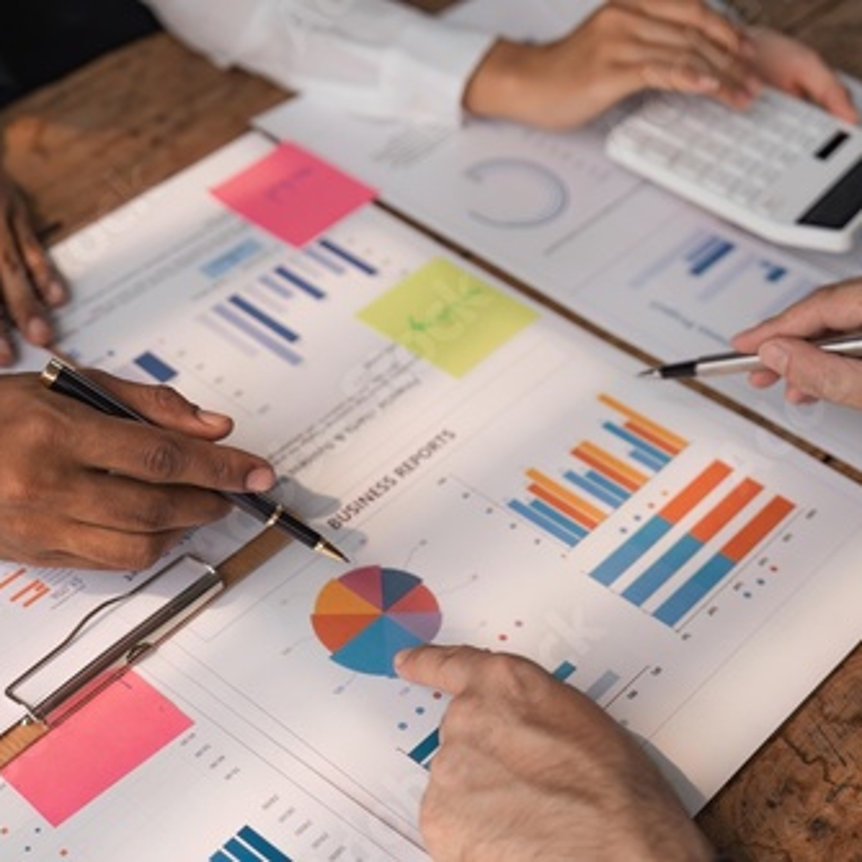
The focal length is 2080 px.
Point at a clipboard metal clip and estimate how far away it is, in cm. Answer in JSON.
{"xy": [109, 651], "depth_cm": 87.0}
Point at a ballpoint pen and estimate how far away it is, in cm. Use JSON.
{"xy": [243, 501], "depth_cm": 89.9}
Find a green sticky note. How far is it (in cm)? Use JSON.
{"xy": [447, 316], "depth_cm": 101.6}
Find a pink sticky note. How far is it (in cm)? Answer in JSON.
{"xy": [96, 747], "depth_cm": 84.9}
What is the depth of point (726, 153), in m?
1.078
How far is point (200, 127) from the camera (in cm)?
112.7
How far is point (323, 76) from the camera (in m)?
1.145
